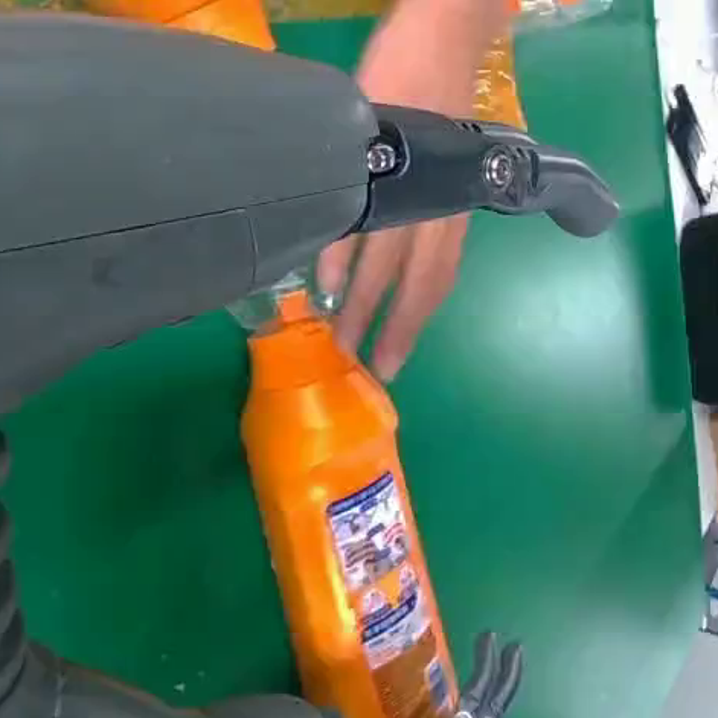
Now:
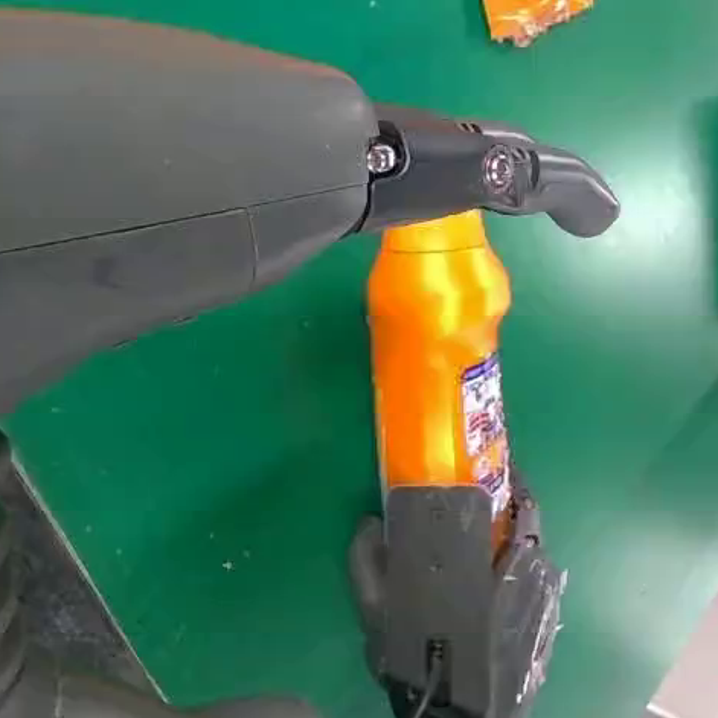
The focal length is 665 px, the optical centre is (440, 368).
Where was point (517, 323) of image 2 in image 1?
[460, 421]
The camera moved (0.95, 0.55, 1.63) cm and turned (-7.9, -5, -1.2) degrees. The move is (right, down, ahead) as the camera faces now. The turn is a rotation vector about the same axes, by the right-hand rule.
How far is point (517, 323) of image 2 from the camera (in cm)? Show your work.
In image 1: (460, 421)
Lens distortion: small
Corrected for the turn = (460, 421) rotated by (7.9, 5, 1.2) degrees = (518, 330)
Disparity in y = 330 - 323 = 7 px, too small to triangulate
Depth ≈ 46.6 cm
